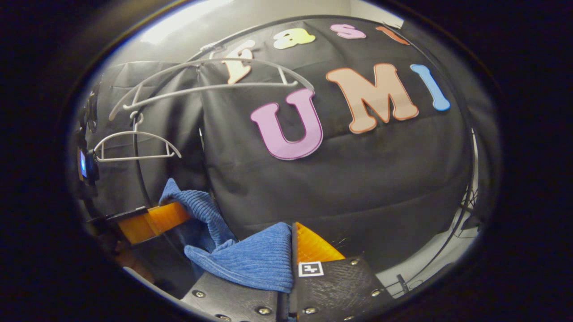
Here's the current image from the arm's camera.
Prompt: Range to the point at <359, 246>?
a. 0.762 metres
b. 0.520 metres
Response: b

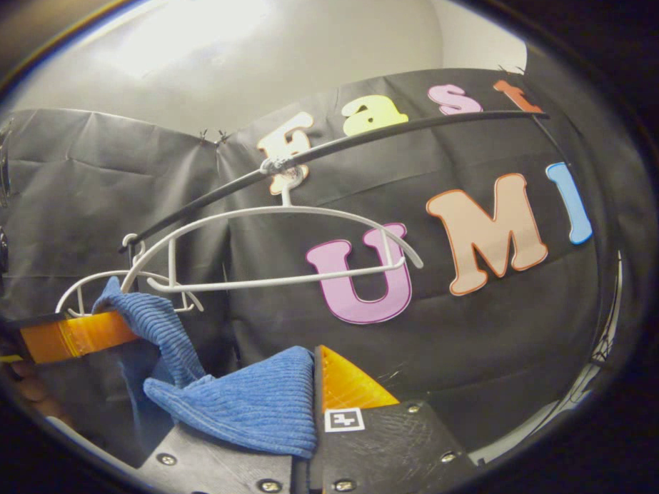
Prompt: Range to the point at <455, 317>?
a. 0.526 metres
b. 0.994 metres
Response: a

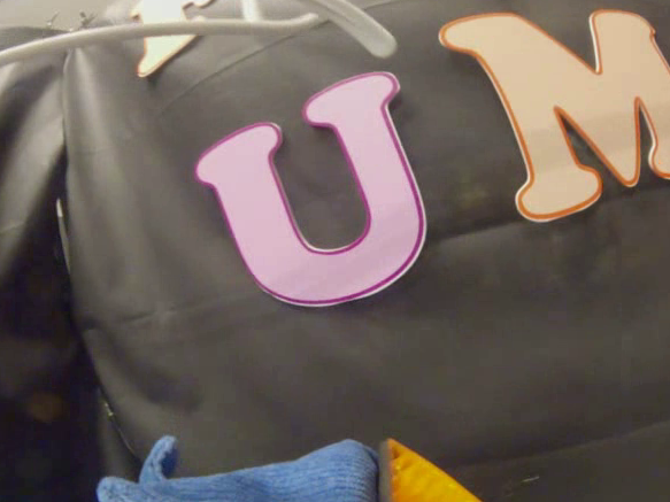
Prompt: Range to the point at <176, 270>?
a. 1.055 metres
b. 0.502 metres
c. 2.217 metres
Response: b

